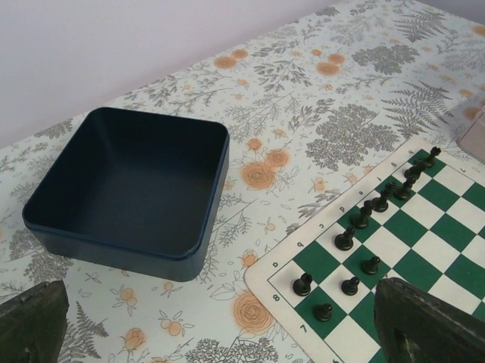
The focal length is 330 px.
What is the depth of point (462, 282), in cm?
33.1
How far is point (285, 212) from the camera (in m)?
0.389
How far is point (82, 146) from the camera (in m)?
0.403
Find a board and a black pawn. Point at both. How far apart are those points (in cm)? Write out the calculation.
Board: pixel (449, 237), depth ~ 36.4 cm
Black pawn: pixel (344, 243), depth ~ 35.3 cm
Difference across the image ~ 12.3 cm
Depth difference = 36.4 - 35.3 = 1.1 cm
Total distance = sqrt(difference across the image**2 + depth difference**2) = sqrt(12.3**2 + 1.1**2) = 12.3 cm
